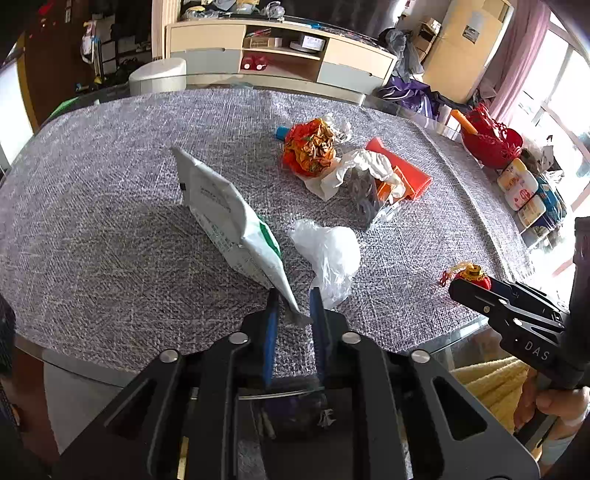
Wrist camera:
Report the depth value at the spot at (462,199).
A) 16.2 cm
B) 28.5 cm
B
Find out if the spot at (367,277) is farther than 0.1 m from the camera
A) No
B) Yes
B
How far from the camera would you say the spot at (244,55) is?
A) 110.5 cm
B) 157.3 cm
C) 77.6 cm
A
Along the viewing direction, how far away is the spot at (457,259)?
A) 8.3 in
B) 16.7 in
A
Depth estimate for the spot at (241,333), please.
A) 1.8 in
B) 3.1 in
B
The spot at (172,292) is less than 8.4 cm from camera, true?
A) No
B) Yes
A
